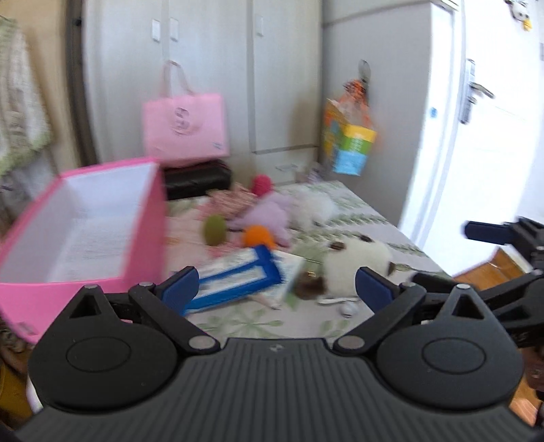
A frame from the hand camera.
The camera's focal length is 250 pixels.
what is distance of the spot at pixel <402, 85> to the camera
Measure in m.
0.65m.
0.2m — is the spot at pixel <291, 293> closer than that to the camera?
No.
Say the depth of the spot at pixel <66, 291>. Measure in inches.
6in.
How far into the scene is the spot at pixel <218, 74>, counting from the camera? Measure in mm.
929mm.
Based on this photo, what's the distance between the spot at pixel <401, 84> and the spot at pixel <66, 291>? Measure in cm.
89cm.
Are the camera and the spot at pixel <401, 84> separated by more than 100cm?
No.
